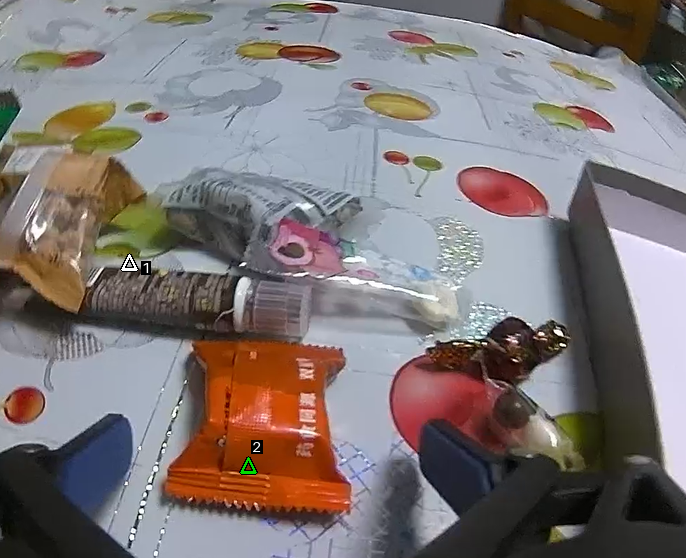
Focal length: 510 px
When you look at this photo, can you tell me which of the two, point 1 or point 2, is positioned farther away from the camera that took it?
point 1
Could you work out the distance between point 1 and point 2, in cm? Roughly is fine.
13
